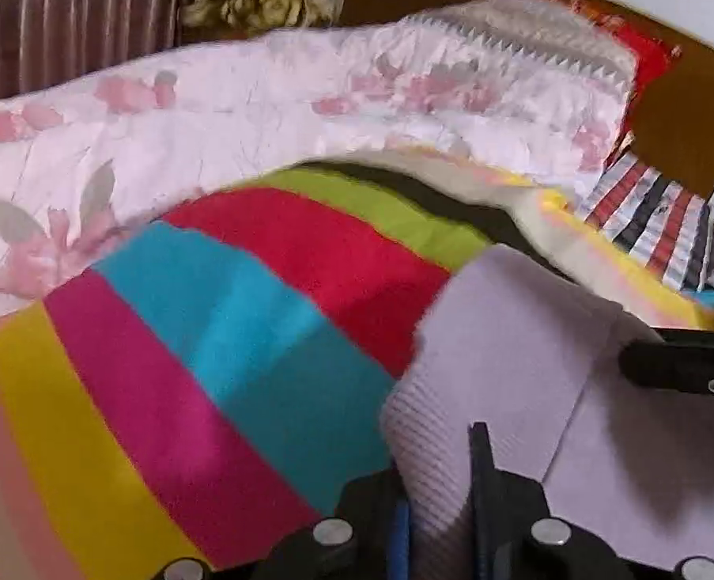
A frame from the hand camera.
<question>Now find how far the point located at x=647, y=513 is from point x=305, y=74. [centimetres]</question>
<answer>101 cm</answer>
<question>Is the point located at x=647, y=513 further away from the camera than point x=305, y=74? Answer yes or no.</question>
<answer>no</answer>
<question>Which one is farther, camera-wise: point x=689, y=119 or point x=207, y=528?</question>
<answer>point x=689, y=119</answer>
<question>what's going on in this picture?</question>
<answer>a black gripper is at a pale purple piece of clothing over a bed with a colorful striped blanket and pink floral bedding.</answer>
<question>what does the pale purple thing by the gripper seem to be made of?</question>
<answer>it looks like soft knit fabric with a ribbed part.</answer>
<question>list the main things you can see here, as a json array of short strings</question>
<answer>["striped blanket", "floral bedding", "light purple garment", "black gripper", "striped fabric", "red fabric", "brown headboard"]</answer>
